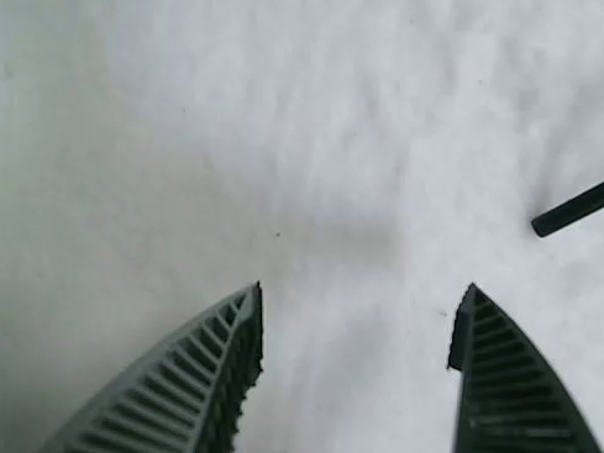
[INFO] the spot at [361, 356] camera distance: 14.2 cm
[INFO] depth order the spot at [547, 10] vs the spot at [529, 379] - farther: the spot at [547, 10]
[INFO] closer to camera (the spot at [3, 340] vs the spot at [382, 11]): the spot at [382, 11]
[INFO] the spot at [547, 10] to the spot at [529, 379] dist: 8.0 cm
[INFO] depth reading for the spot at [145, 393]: 9.4 cm
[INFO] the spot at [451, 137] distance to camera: 13.1 cm
